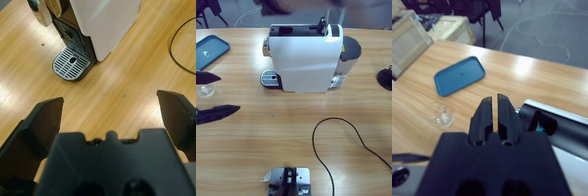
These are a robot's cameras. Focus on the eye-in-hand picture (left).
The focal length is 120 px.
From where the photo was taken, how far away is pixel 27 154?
0.256 ft

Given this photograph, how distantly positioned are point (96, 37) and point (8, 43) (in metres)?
0.31

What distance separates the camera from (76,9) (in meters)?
0.18

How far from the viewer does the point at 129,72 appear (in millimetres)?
315

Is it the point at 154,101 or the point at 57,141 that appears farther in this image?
the point at 154,101

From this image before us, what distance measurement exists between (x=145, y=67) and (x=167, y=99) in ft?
0.78

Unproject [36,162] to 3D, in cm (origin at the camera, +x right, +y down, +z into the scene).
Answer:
(-4.2, 4.4, 8.4)

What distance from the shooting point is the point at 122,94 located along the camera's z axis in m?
0.30

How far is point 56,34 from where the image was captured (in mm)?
385

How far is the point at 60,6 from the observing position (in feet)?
0.61

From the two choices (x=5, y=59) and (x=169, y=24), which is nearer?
(x=169, y=24)

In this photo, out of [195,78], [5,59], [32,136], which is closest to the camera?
[32,136]

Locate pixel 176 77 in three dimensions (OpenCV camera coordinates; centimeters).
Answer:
(19.7, -5.2, 29.0)

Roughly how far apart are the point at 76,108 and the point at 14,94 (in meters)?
0.18

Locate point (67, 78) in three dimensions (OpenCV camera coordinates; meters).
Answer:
(-0.074, -0.047, 0.309)

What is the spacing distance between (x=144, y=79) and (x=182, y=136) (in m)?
0.25

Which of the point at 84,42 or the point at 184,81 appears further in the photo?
the point at 184,81

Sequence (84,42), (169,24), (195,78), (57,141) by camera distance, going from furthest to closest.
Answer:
(169,24), (195,78), (84,42), (57,141)

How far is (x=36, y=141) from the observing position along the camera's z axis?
0.08m

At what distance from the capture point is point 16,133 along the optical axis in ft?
0.24

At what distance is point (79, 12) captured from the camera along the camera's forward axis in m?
0.19

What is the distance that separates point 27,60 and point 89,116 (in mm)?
246
